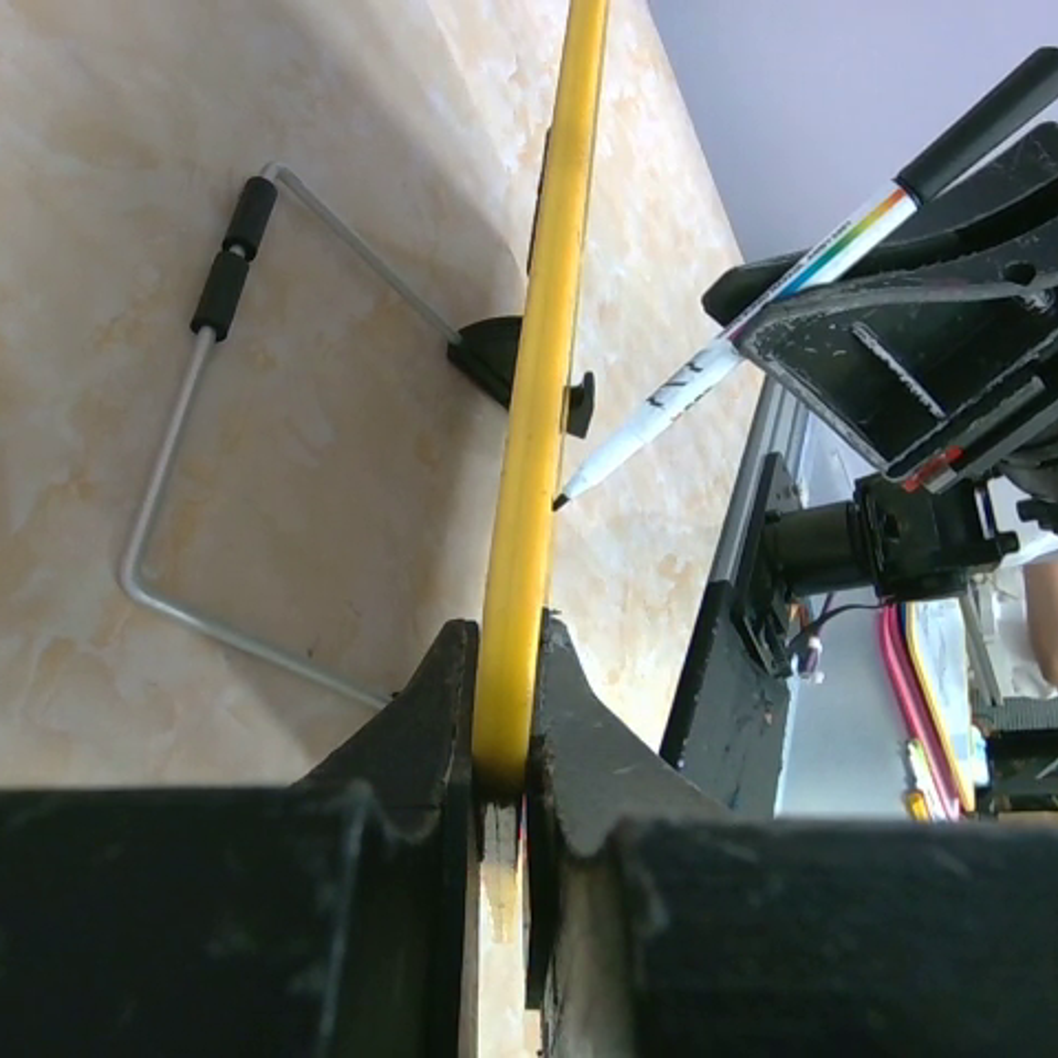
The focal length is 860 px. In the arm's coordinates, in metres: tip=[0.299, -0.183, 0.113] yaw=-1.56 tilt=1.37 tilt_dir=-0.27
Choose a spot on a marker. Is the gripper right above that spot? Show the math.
Marker: pixel (1039, 82)
Where the gripper would land: (168, 699)
Error right in the picture: about 0.094 m
Error up in the picture: about 0.145 m
Picture right, in the arm's axes = (cos(yaw), sin(yaw)) = (cos(-1.56), sin(-1.56)) = (0.011, -1.000)
Picture up, in the arm's axes = (-sin(yaw), cos(yaw)) = (1.000, 0.011)
Move = error right * picture right + error up * picture up = 0.094 * (0.011, -1.000) + 0.145 * (1.000, 0.011) = (0.146, -0.092) m
New position = tip + move = (0.299, -0.183) + (0.146, -0.092) = (0.445, -0.275) m
Distance to move = sqrt(0.146^2 + (-0.092)^2) = 0.173 m
Lined up (within 0.02 m)? 0.173 >= 0.02, so no
